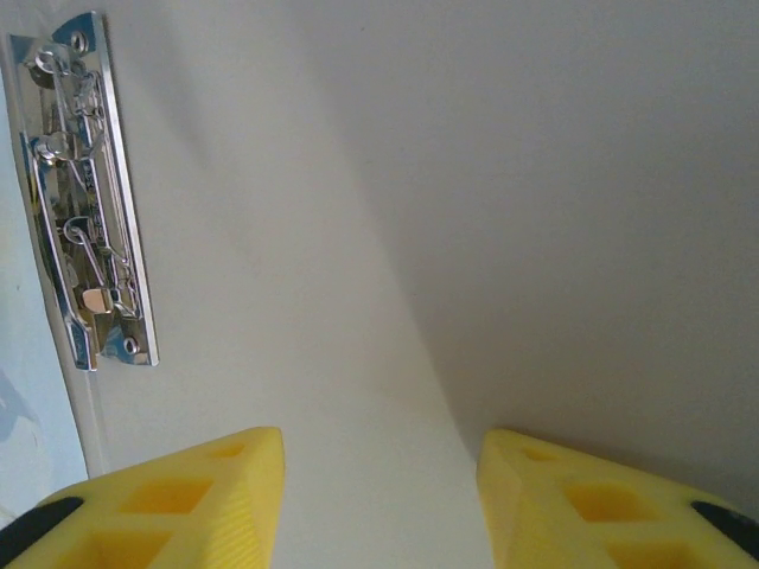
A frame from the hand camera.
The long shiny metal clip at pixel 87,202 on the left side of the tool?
Yes
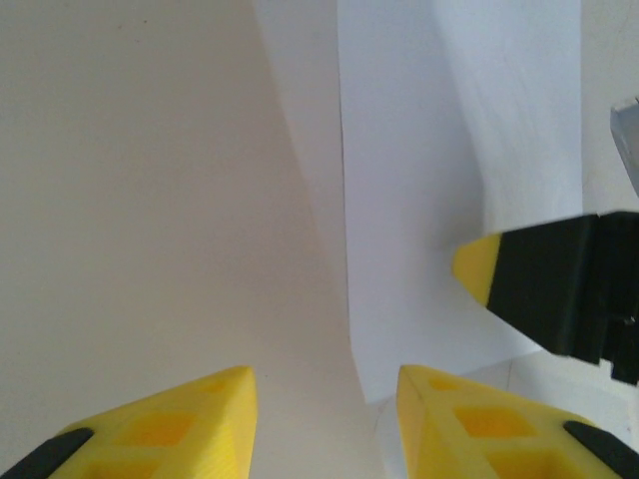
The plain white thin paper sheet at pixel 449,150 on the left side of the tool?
No
